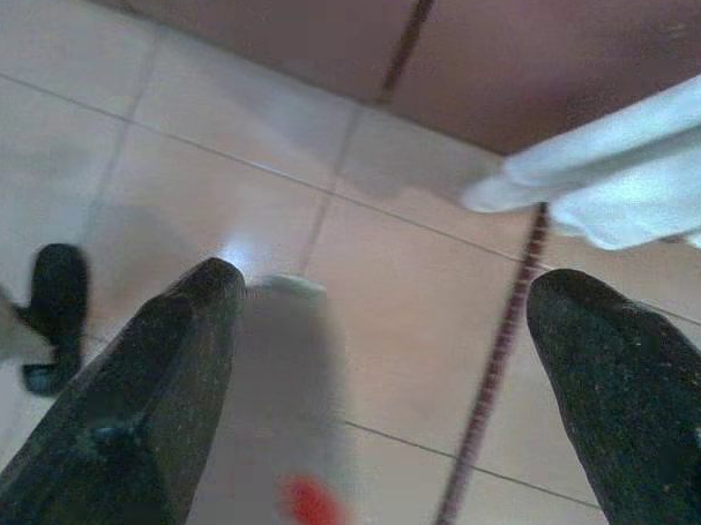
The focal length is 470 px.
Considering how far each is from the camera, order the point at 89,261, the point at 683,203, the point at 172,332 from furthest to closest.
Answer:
1. the point at 89,261
2. the point at 683,203
3. the point at 172,332

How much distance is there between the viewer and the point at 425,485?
26.14 inches

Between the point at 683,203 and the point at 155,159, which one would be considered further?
the point at 155,159

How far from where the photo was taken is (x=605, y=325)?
2.85 inches

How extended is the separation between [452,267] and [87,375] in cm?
63.1

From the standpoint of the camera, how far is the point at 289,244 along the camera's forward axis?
65.6 centimetres

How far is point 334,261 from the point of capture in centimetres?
65.6

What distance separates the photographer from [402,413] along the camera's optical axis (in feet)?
2.163

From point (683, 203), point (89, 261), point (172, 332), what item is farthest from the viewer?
point (89, 261)

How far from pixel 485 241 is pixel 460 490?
0.356 meters

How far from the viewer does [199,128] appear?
2.092 ft

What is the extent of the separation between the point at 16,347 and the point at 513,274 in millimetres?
631

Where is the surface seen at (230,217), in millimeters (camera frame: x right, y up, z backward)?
(-167, 63, -644)

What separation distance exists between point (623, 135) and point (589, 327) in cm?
30.6

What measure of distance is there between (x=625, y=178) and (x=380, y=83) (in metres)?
0.321

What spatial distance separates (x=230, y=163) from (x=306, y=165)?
4.16 inches

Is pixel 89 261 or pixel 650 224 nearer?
pixel 650 224

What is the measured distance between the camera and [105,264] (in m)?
0.622

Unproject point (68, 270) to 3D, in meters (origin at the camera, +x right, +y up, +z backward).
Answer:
(-0.369, -0.010, -0.603)

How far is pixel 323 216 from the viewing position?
2.155 ft

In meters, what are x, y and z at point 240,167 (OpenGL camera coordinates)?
(-0.153, 0.132, -0.645)

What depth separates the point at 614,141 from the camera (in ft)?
1.087

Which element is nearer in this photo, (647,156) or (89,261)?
(647,156)
